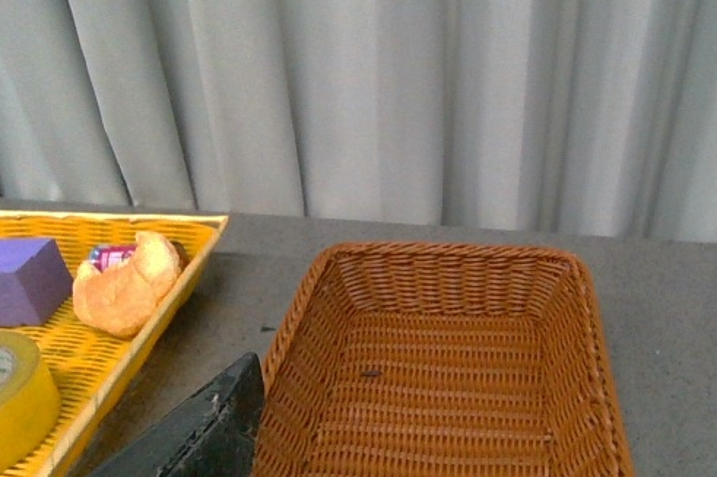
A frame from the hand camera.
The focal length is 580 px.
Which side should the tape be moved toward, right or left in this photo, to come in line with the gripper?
Right
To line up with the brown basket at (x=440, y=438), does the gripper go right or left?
Left
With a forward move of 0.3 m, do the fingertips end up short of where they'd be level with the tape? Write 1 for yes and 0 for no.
0
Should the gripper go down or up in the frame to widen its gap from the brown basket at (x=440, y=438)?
Up
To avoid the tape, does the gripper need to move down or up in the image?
Up
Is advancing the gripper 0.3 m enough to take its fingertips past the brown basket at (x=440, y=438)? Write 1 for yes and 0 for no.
1
